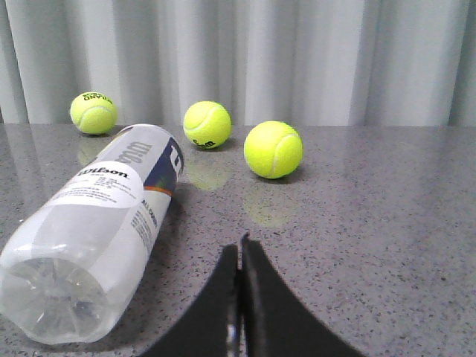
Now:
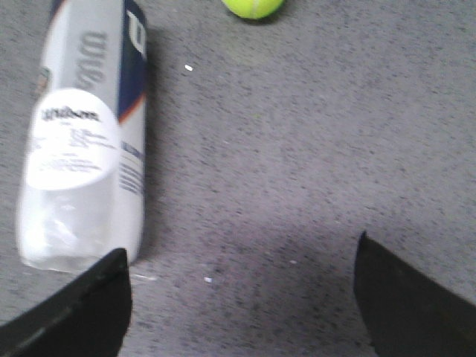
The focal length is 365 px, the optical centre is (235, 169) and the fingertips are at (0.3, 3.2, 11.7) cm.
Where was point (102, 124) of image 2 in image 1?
[129, 181]
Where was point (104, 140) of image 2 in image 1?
[127, 189]
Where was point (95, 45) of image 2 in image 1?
[141, 148]
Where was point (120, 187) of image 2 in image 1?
[130, 223]
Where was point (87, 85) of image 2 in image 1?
[126, 161]
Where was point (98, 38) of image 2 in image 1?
[144, 145]
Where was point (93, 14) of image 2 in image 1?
[145, 136]
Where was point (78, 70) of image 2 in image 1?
[122, 154]
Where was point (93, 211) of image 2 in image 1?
[95, 225]
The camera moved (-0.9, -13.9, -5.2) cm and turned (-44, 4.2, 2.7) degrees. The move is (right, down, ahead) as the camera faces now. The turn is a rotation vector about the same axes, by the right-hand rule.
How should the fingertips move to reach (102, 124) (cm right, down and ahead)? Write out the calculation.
Same point in image 1: (129, 181)
Lens distortion: small
Corrected for the turn = (129, 181) rotated by (44, -4.2, -2.7) degrees = (48, -157)
Parallax in y = -157 - 124 = -281 px
Pixels from centre = -157 - 169 = -326 px
Depth = (focal length × move down - pixels from centre × move ahead) / parallax = (365 × (-13.9) - (-326) × (-5.2)) / (-281) = (-5073.5 - 1695.2) / (-281) = -6768.7 / (-281) = 24.1 cm
Right of the camera = (x - centre x) × depth / focal length = (102 - 235) × 24.1 / 365 = -8.8 cm
Down from the camera = (y - centre y) × depth / focal length = (124 - 169) × 24.1 / 365 = -3.0 cm
Offset = (right, down, depth) - fingertips = (-8.8, -3.0, 24.1) - (0.3, 3.2, 11.7) = (-9.1, -6.2, 12.4) cm
If I closed now, would that point be between the fingertips? no
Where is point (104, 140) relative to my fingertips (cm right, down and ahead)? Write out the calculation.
Same point in image 1: (127, 189)
Lens distortion: small
Corrected for the turn = (127, 189) rotated by (44, -4.2, -2.7) degrees = (49, -143)
Parallax in y = -143 - 140 = -283 px
Pixels from centre = -143 - 169 = -312 px
Depth = (focal length × move down - pixels from centre × move ahead) / parallax = (365 × (-13.9) - (-312) × (-5.2)) / (-283) = (-5073.5 - 1622.4) / (-283) = -6695.9 / (-283) = 23.7 cm
Right of the camera = (x - centre x) × depth / focal length = (104 - 235) × 23.7 / 365 = -8.5 cm
Down from the camera = (y - centre y) × depth / focal length = (140 - 169) × 23.7 / 365 = -1.9 cm
Offset = (right, down, depth) - fingertips = (-8.5, -1.9, 23.7) - (0.3, 3.2, 11.7) = (-8.8, -5.1, 12.0) cm
If I closed now, would that point be between the fingertips? no
